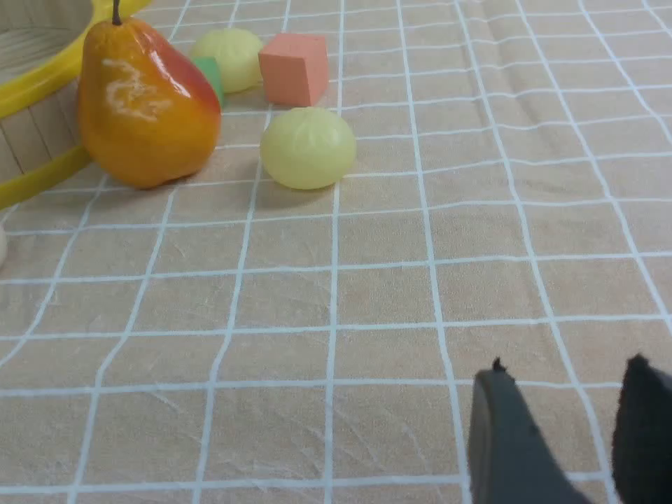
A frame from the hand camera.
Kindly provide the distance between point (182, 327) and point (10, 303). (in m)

0.100m

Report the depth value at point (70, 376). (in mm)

291mm

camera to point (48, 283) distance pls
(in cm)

34.0cm

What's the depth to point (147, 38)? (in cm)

34.5cm

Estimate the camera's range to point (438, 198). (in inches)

14.3in

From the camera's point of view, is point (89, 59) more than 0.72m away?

No

